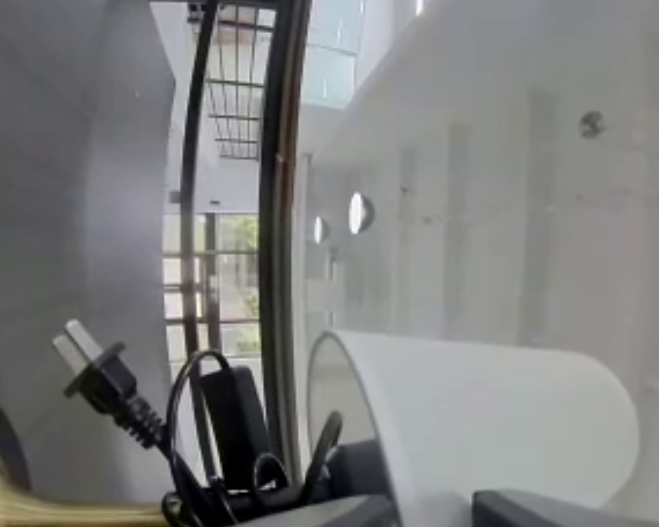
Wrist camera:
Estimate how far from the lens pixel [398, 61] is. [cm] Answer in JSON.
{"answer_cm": 372.1}
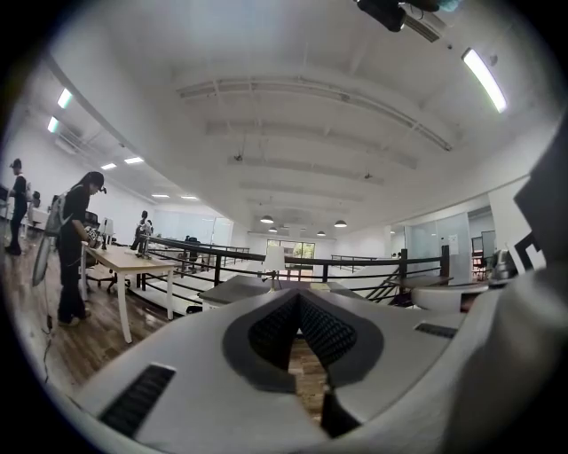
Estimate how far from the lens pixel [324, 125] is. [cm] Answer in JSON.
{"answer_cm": 244.7}
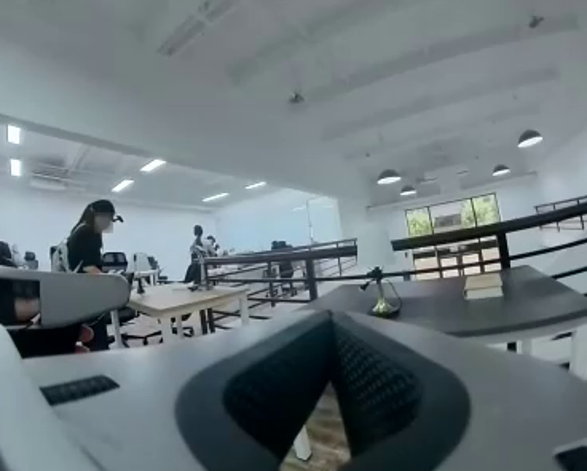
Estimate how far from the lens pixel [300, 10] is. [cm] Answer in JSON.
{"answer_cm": 205.7}
